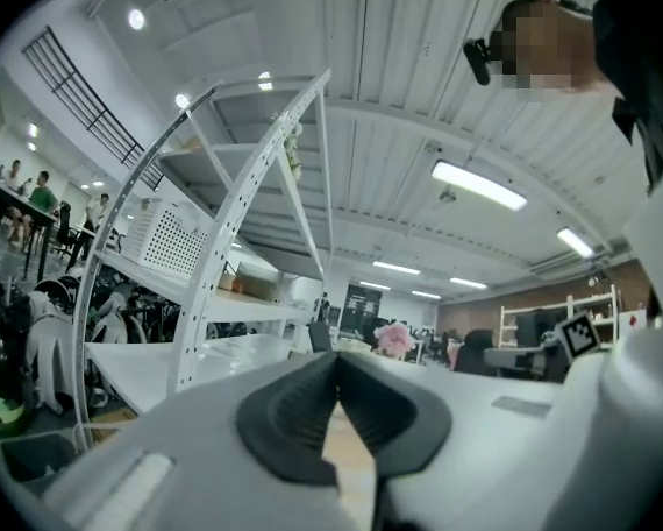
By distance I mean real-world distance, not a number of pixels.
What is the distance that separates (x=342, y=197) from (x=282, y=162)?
2545mm

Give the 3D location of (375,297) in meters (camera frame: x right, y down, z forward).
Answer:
(1.329, 0.977, 5.201)

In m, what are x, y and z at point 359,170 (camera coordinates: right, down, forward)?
(0.383, -1.283, 2.183)

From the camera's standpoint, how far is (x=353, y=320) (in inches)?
200.20

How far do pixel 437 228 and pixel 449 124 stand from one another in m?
2.002

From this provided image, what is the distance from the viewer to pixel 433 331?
15.353 ft

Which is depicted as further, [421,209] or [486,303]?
[486,303]

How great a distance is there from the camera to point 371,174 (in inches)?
86.28

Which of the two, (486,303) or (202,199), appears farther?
(486,303)

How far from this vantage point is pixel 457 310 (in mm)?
4565

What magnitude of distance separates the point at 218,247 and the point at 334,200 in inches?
114.95

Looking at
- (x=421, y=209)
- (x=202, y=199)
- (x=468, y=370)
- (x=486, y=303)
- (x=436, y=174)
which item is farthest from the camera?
(x=486, y=303)

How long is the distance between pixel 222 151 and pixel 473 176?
2.001 m

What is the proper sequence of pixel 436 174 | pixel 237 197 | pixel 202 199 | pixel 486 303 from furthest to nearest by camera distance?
pixel 486 303 → pixel 436 174 → pixel 202 199 → pixel 237 197

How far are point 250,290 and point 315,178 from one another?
3.063 feet

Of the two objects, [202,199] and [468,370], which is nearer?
[202,199]

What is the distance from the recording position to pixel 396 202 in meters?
2.581

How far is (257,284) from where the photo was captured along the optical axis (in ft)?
4.250

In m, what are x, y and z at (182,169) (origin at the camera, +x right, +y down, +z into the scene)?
(-0.630, -0.405, 0.553)

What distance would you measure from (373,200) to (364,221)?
0.460m

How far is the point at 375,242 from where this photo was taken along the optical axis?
4.070 meters

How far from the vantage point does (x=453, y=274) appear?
4387 mm

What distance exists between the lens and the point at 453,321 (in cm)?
453.4
